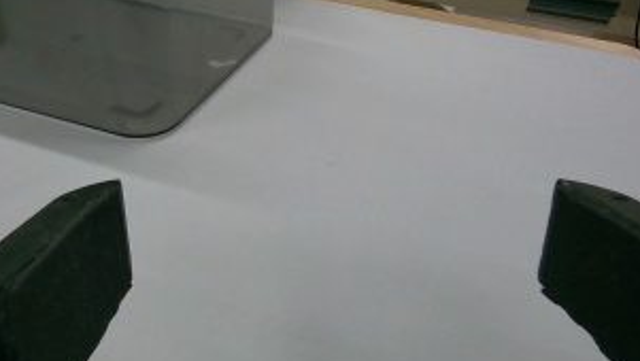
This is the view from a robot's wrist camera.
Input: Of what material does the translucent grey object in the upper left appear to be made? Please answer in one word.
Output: Plastic
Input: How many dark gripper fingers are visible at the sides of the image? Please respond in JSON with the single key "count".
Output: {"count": 2}
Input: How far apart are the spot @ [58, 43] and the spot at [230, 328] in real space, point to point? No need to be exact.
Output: 142 millimeters or so.
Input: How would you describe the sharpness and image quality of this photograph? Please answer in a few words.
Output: Slightly soft and grainy
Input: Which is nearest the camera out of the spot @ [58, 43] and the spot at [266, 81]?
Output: The spot @ [58, 43], I think.
